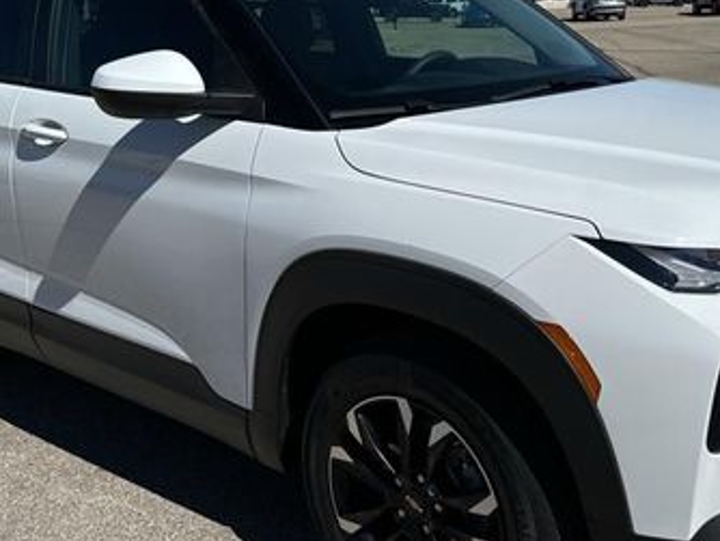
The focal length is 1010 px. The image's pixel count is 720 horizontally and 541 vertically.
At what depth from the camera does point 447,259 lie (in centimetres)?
218

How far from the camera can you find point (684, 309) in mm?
1905

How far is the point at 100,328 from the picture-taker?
3.19 metres

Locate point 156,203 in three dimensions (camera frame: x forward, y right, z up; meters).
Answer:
(2.86, -0.57, 0.19)

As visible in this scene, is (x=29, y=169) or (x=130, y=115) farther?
(x=29, y=169)

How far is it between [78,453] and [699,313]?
2628 mm

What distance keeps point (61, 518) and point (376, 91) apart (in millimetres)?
1738

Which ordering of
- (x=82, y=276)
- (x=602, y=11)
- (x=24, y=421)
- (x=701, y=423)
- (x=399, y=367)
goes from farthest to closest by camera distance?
(x=602, y=11) > (x=24, y=421) > (x=82, y=276) > (x=399, y=367) > (x=701, y=423)

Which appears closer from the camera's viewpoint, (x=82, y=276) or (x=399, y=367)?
(x=399, y=367)

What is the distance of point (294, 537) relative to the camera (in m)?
3.19

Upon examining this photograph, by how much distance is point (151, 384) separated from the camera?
10.1 ft

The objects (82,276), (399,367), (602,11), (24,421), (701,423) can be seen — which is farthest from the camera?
(602,11)

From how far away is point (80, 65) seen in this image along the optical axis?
3295 millimetres

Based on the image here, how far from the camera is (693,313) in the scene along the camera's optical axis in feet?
6.23

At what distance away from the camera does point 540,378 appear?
2.07m

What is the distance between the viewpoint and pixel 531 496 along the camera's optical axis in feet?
7.18

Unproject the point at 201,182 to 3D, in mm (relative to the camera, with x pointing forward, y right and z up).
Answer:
(2728, -423, 239)

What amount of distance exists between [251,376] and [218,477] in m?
0.99

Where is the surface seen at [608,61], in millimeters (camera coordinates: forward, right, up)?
(3525, 887, 745)

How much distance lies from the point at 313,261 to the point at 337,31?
2.86 feet

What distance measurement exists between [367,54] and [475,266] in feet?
3.50

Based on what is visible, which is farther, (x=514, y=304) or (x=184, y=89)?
(x=184, y=89)

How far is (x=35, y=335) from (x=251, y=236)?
1.26 meters
